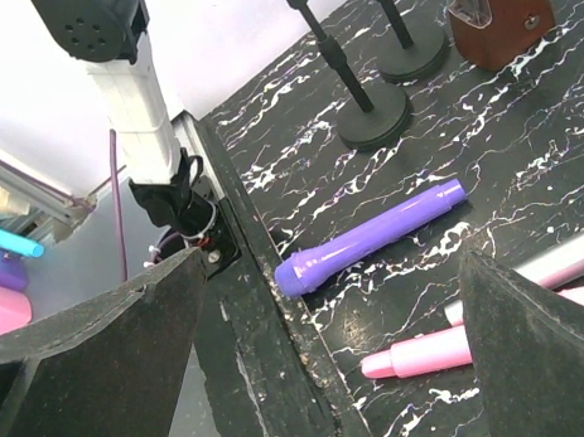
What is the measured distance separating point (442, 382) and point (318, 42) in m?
0.405

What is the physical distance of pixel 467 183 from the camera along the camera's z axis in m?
0.544

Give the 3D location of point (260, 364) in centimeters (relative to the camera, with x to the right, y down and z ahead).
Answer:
(-3.5, 16.7, 58.0)

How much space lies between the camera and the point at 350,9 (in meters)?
0.855

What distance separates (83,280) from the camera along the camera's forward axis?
0.871 m

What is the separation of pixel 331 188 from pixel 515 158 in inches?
9.33

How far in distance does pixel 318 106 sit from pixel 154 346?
2.253ft

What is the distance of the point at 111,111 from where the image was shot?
0.548 metres

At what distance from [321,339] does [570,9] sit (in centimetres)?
51.4

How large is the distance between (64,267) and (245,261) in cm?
42.3

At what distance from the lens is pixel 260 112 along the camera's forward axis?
838mm

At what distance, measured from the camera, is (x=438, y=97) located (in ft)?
2.083

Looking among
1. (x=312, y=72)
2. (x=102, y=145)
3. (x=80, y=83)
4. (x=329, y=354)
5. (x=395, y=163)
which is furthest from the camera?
(x=102, y=145)

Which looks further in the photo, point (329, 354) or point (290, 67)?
point (290, 67)

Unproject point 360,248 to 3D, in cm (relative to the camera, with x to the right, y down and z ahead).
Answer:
(7.6, 3.3, 54.6)

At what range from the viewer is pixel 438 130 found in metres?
0.606

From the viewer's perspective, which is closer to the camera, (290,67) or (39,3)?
(39,3)

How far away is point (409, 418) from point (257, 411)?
0.174 meters

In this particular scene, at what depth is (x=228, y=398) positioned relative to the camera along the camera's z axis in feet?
1.896

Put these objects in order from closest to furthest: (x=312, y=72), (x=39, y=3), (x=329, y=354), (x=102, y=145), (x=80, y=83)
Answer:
(x=39, y=3) → (x=329, y=354) → (x=312, y=72) → (x=80, y=83) → (x=102, y=145)

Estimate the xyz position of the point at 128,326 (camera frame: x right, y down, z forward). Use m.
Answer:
(-0.031, 0.021, 0.098)

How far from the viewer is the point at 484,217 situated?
51.1 centimetres

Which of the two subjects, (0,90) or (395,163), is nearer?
(395,163)
